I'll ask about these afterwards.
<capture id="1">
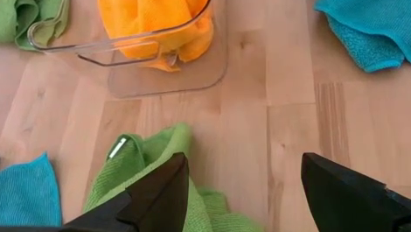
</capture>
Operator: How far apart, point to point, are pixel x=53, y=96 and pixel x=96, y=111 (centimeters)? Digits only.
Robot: 7.6
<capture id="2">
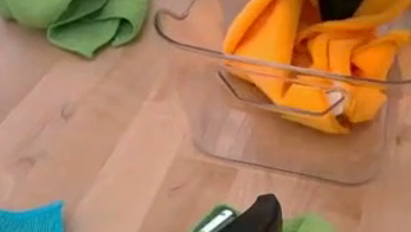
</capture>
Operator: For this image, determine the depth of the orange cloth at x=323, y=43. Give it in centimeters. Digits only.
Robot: 35.9
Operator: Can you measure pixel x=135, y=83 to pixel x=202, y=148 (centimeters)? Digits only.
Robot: 9.8
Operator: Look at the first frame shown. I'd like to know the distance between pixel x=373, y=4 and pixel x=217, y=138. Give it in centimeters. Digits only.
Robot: 20.1
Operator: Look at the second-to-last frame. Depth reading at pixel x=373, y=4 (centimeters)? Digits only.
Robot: 26.8
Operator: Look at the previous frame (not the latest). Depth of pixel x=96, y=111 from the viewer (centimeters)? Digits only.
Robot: 34.0
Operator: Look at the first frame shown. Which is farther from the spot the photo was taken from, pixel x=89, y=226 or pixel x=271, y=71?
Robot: pixel x=271, y=71
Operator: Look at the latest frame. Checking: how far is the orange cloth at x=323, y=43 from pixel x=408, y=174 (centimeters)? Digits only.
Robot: 12.5
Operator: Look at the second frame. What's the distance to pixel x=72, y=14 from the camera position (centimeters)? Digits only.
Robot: 45.5
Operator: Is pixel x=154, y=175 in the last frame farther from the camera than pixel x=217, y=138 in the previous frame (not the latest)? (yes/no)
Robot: yes
